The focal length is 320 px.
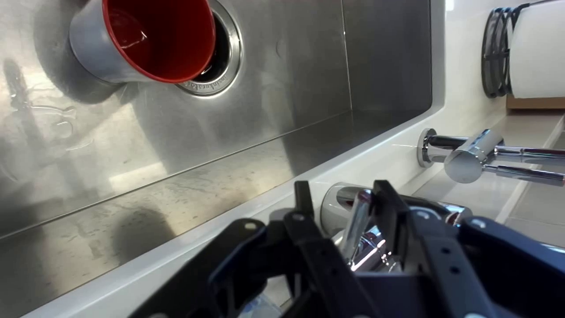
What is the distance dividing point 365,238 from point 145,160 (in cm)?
24.0

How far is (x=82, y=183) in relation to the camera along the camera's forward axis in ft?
0.987

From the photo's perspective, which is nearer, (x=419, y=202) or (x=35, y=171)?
(x=419, y=202)

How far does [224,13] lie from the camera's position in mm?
395

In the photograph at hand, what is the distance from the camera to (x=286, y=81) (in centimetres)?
47.7

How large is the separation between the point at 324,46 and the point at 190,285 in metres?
0.500

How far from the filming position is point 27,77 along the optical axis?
268mm

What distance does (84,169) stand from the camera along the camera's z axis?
0.302 metres

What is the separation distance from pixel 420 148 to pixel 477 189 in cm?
8.7

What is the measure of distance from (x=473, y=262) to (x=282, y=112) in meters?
0.382

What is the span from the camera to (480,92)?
58.9 cm

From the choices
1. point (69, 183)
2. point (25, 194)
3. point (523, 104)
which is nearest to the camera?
point (25, 194)

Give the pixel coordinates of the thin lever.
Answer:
(359, 218)

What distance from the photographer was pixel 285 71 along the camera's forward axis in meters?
0.473

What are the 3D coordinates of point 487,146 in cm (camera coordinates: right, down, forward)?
(23.2, -1.7, 37.1)

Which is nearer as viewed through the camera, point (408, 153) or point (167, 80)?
point (167, 80)

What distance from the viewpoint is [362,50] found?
21.60 inches

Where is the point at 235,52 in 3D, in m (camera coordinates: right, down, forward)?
(-0.062, -0.138, 0.411)
